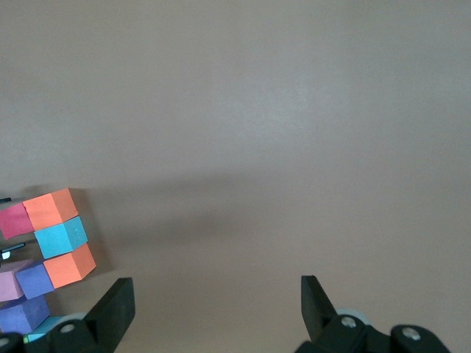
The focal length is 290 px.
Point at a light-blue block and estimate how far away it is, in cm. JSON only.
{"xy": [59, 239], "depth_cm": 55.0}
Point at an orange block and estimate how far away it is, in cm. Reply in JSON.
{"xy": [66, 268], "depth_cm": 55.6}
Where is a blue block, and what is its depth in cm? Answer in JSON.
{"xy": [22, 315], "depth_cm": 57.0}
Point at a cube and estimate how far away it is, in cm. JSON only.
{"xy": [33, 279], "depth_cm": 55.8}
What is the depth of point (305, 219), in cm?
61.0
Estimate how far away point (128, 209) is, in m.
0.61
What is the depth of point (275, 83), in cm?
57.4
